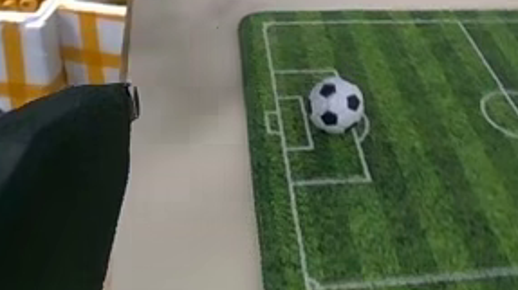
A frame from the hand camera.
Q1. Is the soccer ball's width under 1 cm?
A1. no

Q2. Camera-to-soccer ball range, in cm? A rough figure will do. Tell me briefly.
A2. That's 28 cm.

